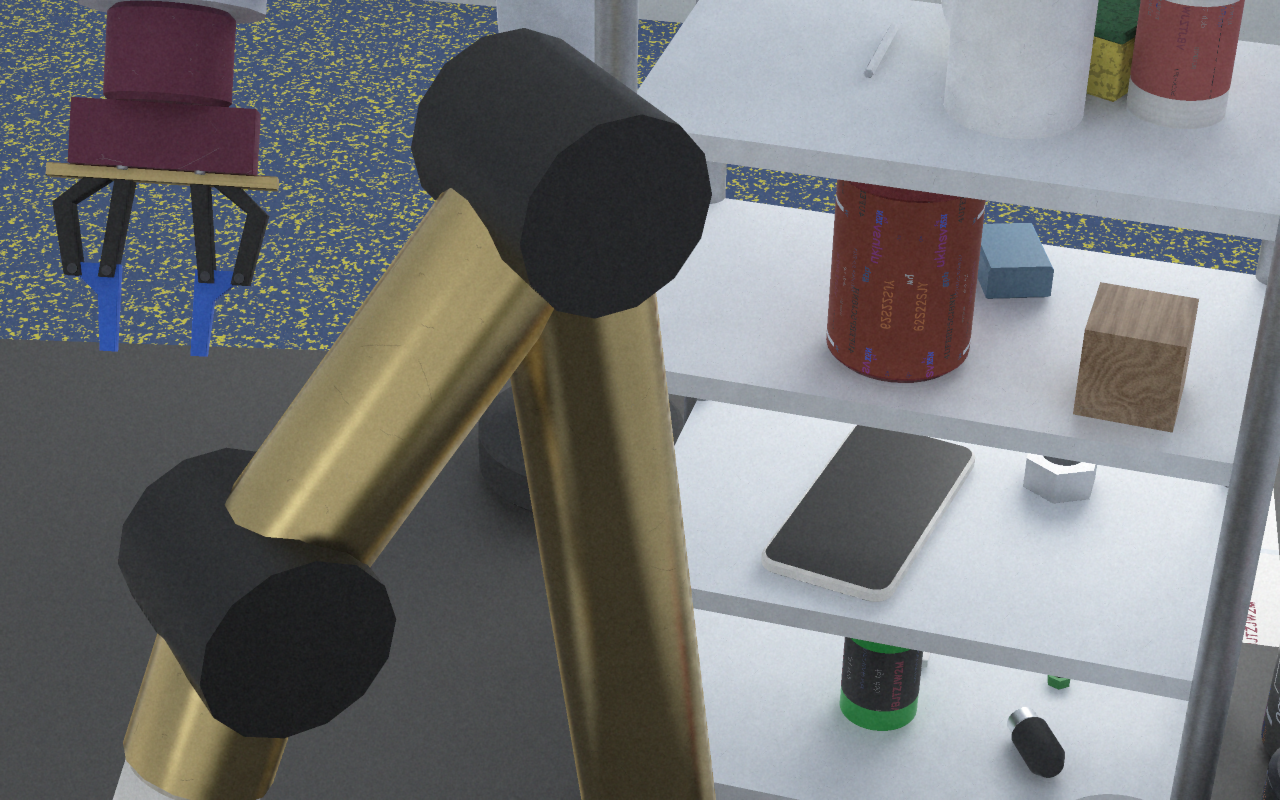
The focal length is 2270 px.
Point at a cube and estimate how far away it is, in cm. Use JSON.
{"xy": [1135, 356], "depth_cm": 109.9}
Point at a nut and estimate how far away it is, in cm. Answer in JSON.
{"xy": [1059, 478], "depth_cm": 128.7}
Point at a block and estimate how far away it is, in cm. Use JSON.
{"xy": [1013, 262], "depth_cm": 121.7}
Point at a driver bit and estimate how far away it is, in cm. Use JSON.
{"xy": [880, 51], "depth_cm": 115.2}
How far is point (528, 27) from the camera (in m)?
1.346
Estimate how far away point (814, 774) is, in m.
1.302
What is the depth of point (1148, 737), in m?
1.332
